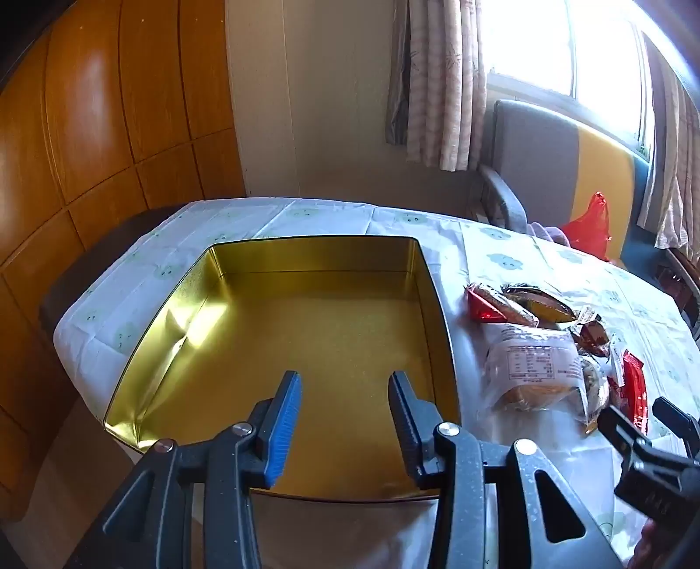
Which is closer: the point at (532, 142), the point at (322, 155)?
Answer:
The point at (532, 142)
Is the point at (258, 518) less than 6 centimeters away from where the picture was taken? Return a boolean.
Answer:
False
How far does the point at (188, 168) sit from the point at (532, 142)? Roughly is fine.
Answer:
Approximately 164 centimeters
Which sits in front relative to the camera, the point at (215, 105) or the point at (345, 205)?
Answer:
The point at (345, 205)
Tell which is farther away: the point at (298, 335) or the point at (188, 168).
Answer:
The point at (188, 168)
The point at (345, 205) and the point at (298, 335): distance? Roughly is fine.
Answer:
Approximately 35 centimeters
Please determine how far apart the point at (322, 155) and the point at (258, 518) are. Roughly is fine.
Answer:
Approximately 156 centimeters
